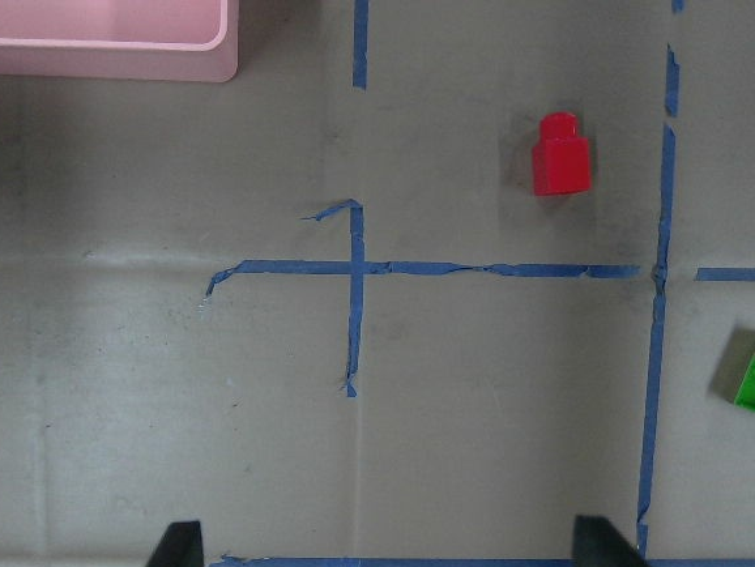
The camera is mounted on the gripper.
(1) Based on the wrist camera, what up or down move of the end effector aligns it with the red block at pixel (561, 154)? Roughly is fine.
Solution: 6 inches up
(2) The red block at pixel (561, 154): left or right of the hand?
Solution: Right
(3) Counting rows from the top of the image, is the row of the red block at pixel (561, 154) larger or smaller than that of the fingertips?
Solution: Smaller
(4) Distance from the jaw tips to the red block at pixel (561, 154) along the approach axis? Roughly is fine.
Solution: 12 inches
